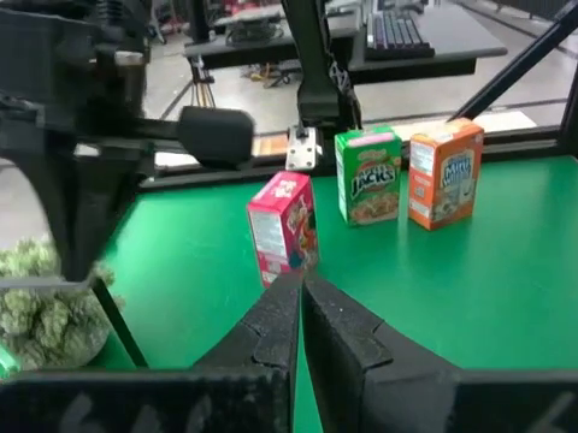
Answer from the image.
<question>depth from camera for the surface at (x=3, y=229)
Round it.</question>
<answer>roughly 2.31 metres</answer>
<question>Distance of the surface at (x=426, y=49) from the lens? Round it.</question>
<answer>roughly 0.93 metres</answer>
<question>Is the surface at (x=239, y=92) less than 2 metres away from where the picture was taken?</question>
<answer>no</answer>
<question>Quick check: how far is the surface at (x=88, y=347) from the surface at (x=239, y=92)? Round it.</question>
<answer>roughly 3.69 metres</answer>
<question>does the surface at (x=71, y=141) sit closer to the lens than the surface at (x=305, y=147) does</question>
<answer>yes</answer>
